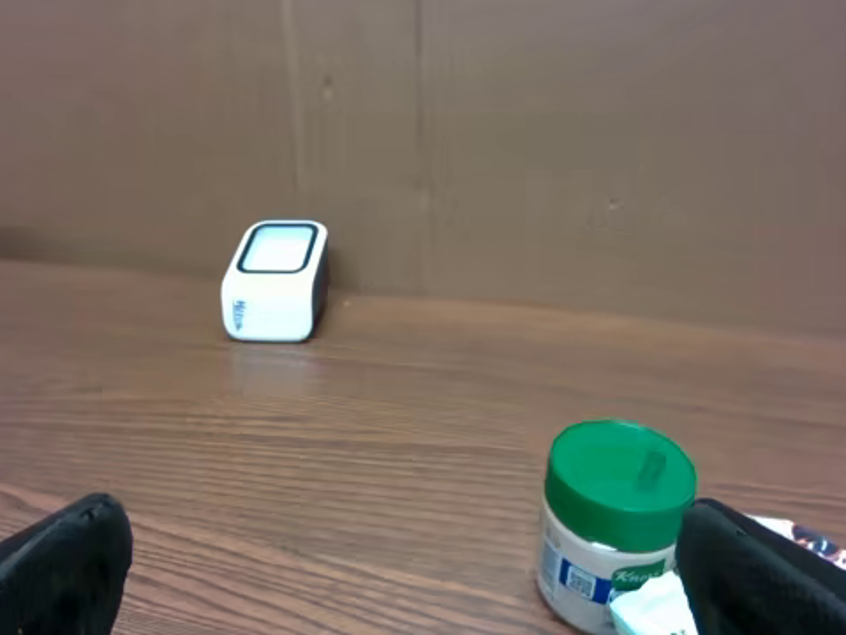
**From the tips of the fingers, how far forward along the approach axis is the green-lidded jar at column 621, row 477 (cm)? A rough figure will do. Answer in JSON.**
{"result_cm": 13}

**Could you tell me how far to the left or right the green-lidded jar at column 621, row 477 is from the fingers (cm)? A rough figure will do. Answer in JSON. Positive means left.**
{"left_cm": -9}

